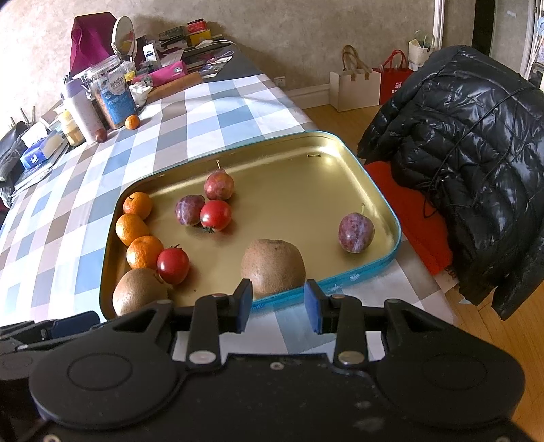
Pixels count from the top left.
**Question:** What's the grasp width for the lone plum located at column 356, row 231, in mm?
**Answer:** approximately 35 mm

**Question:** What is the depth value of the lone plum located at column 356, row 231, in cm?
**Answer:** approximately 22.5 cm

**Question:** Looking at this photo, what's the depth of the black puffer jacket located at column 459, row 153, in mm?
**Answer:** approximately 509 mm

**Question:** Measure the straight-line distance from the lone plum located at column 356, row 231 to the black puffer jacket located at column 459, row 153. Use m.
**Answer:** approximately 0.515 m

